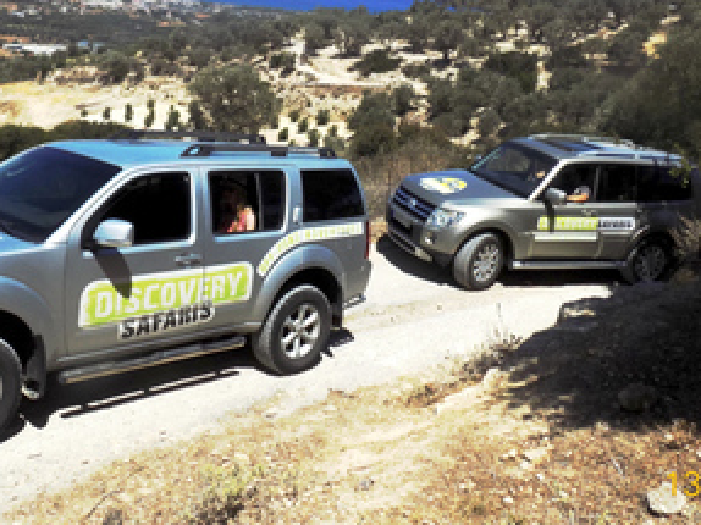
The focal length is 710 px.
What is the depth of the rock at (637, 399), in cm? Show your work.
Edges: (616, 397), (658, 397)
Physical size ≈ 29.1 cm
Apparent size = 658 - 616 = 42 px
Depth = focal length * physical size / apparent size = 710 * 29.1 / 42 = 491.9 cm
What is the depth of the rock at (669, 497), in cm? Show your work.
Edges: (646, 499), (687, 499)
Physical size ≈ 21.7 cm
Apparent size = 687 - 646 = 41 px
Depth = focal length * physical size / apparent size = 710 * 21.7 / 41 = 375.8 cm
